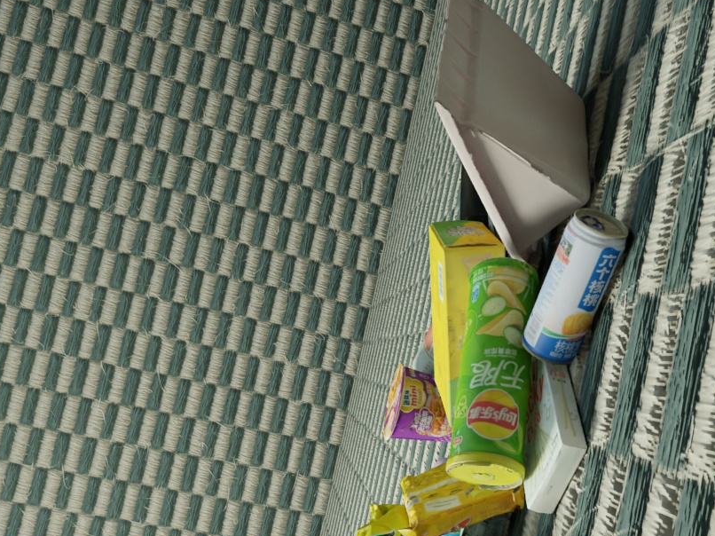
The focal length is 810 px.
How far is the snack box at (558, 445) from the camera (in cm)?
75.8
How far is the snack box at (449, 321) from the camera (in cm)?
94.9
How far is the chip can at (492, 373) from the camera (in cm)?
77.7
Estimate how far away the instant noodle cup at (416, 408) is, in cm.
116.4
